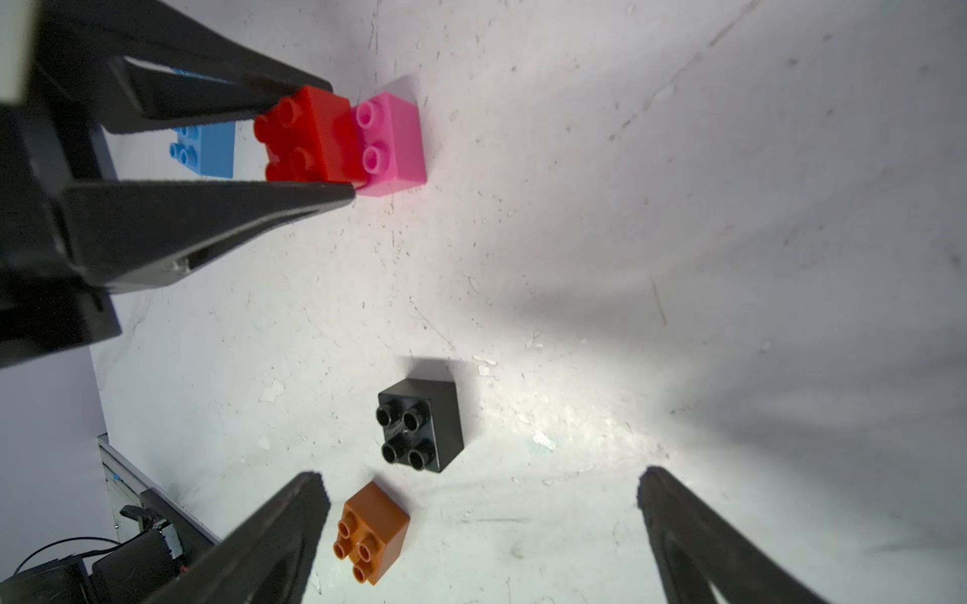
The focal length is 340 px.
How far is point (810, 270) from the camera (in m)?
0.092
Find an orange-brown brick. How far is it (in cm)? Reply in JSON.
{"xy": [374, 523], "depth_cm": 17.9}
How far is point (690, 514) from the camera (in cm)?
7.4
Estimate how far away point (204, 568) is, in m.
0.064
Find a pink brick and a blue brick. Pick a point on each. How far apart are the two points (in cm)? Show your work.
Pink brick: at (388, 118), depth ≈ 13.1 cm
Blue brick: at (203, 149), depth ≈ 21.2 cm
Offset in the image plane ≈ 13.8 cm
Depth offset = 21.2 − 13.1 = 8.1 cm
Total distance = √(offset in the image plane² + depth offset²) = √(13.8² + 8.1²) = 16.0 cm
